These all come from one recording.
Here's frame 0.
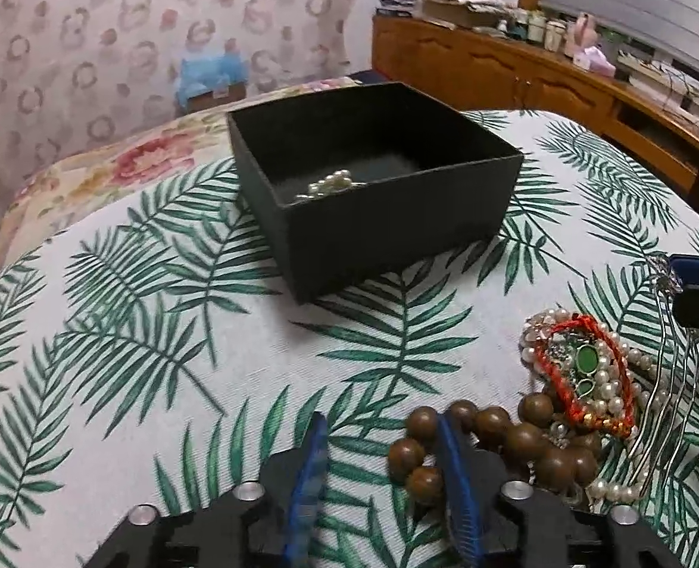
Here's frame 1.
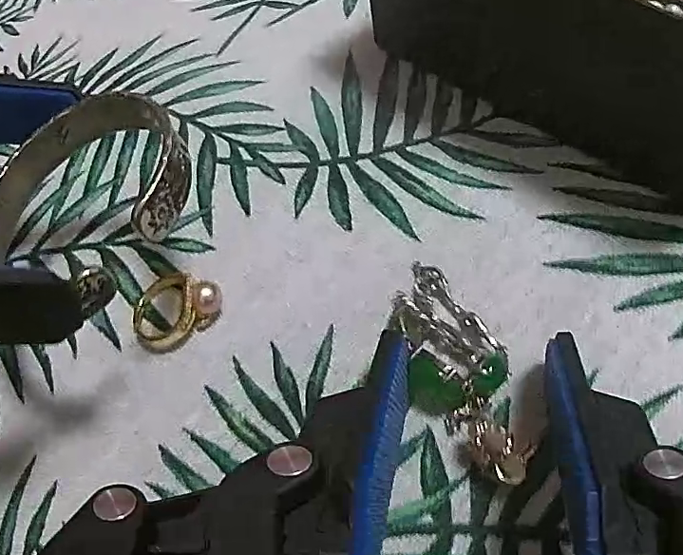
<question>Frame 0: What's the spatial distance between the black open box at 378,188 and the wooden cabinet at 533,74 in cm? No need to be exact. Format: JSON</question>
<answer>{"result_cm": 146}</answer>
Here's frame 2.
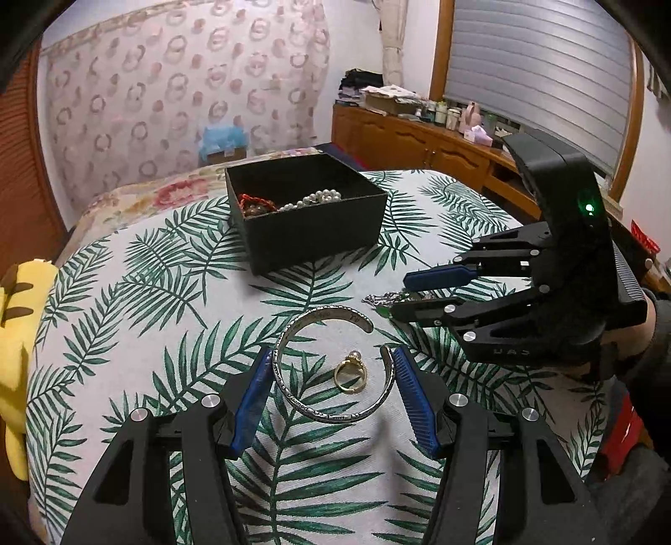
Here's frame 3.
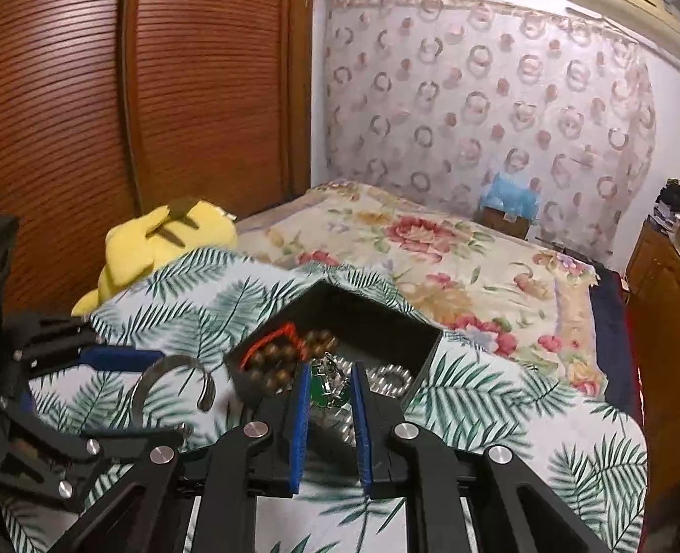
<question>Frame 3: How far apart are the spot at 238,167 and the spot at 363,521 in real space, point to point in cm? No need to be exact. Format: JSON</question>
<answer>{"result_cm": 119}</answer>
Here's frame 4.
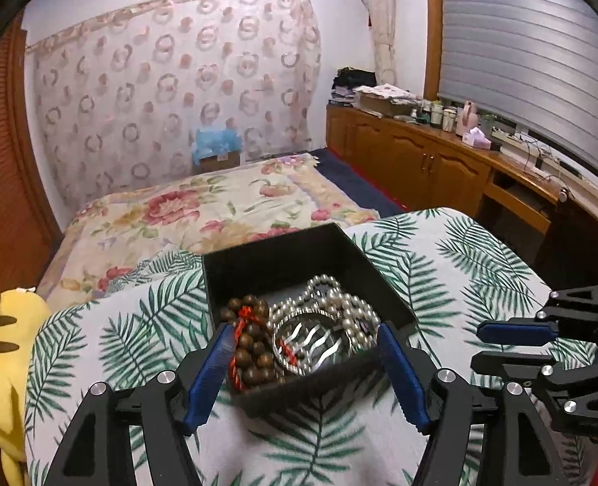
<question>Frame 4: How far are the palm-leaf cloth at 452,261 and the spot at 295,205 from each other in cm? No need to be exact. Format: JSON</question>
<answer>{"result_cm": 73}</answer>
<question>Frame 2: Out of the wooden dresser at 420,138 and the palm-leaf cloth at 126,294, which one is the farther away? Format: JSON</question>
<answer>{"result": "wooden dresser"}</answer>
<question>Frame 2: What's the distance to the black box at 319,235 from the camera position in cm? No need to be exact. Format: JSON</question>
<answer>{"result_cm": 21}</answer>
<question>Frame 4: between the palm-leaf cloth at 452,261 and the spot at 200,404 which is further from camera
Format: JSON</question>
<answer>{"result": "palm-leaf cloth at 452,261"}</answer>
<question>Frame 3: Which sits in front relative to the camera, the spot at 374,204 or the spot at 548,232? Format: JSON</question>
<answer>{"result": "spot at 374,204"}</answer>
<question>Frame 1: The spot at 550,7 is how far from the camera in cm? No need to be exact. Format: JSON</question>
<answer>{"result_cm": 13}</answer>
